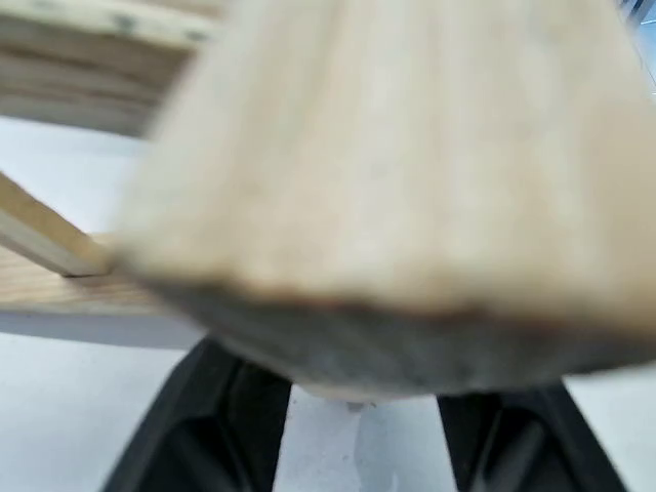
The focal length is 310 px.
- Distance of pixel (300, 205) relative to pixel (547, 150) (m)?
- 0.034 meters
- How far away from the viewer does pixel (565, 288) sit (m)?
- 0.037 meters
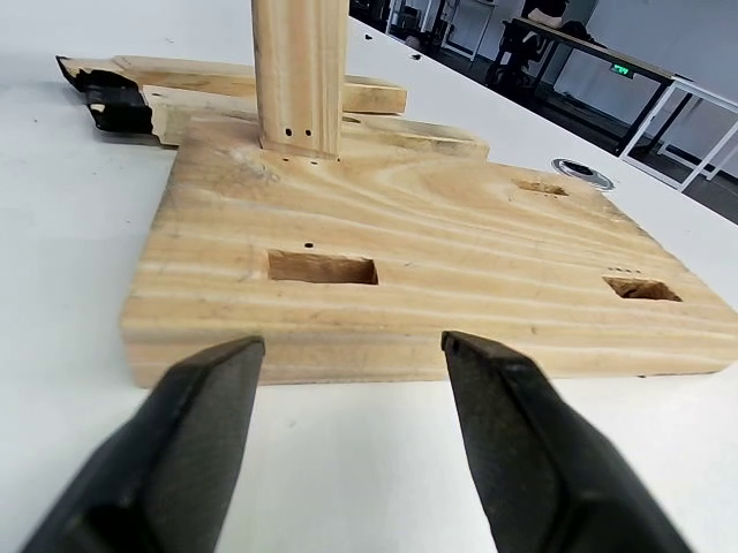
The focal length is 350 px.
- Distance of pixel (340, 227) relative to pixel (490, 199) (m)?
- 0.099 meters
- How far away from the viewer does pixel (340, 227) sit (m)?
- 0.142 meters
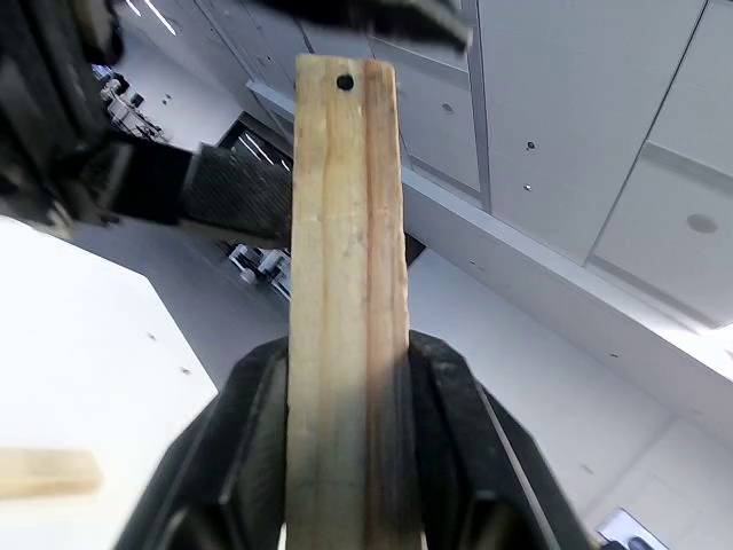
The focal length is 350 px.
- Distance of pixel (411, 509) relative to pixel (344, 336) (m)?
- 0.039 meters
- How far away from the viewer does pixel (349, 204) sit (m)?
- 0.095 meters
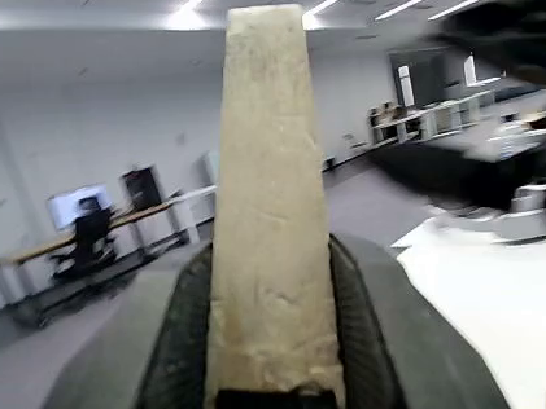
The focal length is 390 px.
- Distance of pixel (236, 277) relative to pixel (213, 290) (m)?
- 0.006 meters
- How far away from the viewer does pixel (506, 39) sit (m)?
- 0.177 meters
